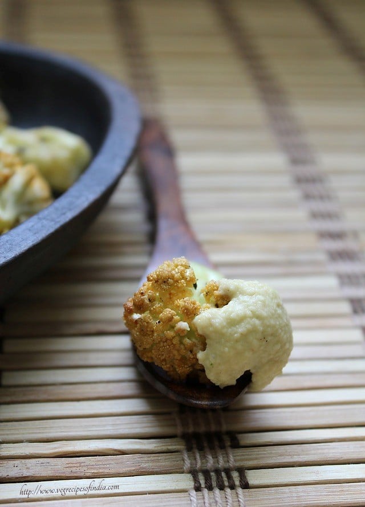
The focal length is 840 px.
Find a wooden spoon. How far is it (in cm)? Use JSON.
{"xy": [169, 249], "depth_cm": 23.9}
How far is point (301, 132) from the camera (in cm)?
33.3
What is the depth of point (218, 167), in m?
0.307
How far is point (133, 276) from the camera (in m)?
0.253
